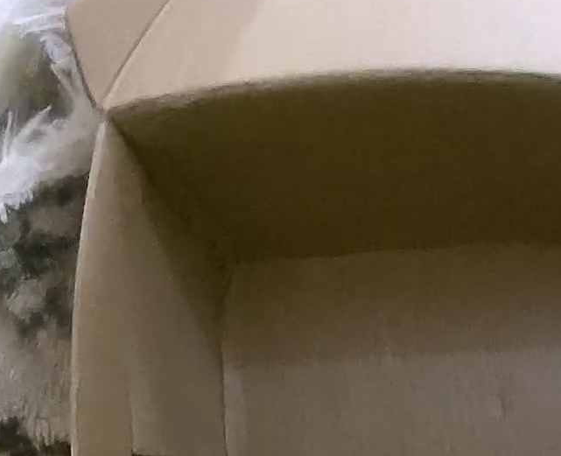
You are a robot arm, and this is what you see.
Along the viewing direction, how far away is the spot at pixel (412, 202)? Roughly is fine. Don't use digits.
seventeen centimetres
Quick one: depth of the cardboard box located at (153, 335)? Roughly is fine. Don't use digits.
fourteen centimetres
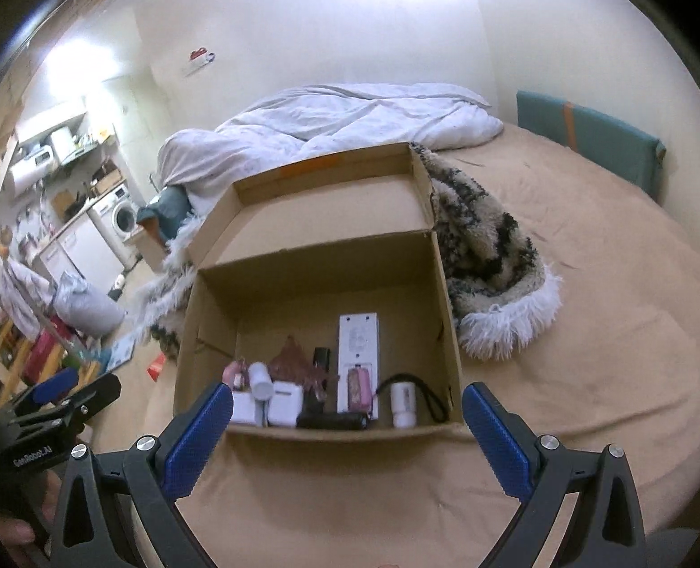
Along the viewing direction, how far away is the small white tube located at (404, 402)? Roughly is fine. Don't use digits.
twenty-five centimetres
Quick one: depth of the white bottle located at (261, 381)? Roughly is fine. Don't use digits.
twenty-eight centimetres
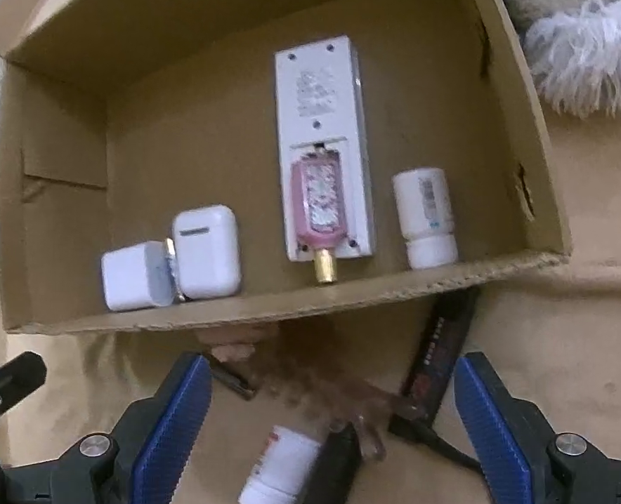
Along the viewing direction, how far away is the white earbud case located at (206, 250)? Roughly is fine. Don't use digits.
twenty-four centimetres
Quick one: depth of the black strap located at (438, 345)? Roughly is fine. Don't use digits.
nineteen centimetres
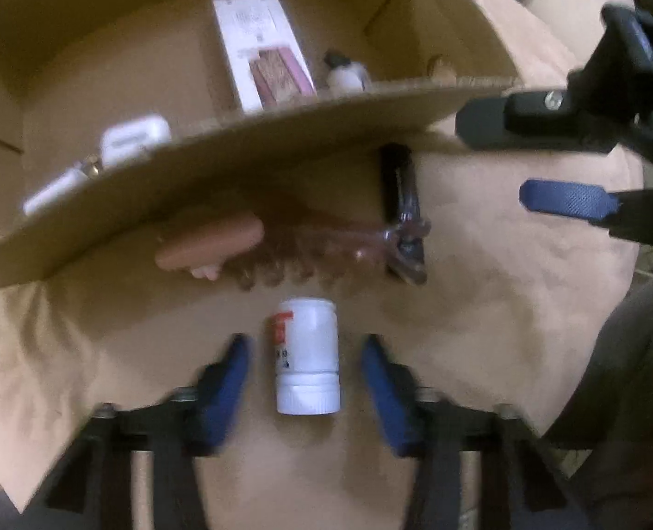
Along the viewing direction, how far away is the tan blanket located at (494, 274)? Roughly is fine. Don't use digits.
fifteen centimetres
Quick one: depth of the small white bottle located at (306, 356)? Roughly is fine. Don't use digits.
ten centimetres
